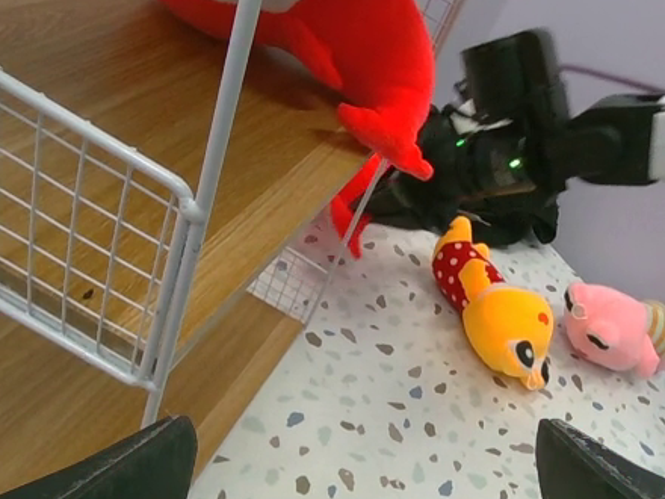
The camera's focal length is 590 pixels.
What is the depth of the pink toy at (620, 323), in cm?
71.1
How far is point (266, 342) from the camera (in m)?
0.523
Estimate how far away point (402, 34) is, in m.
0.318
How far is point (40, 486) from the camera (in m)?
0.097
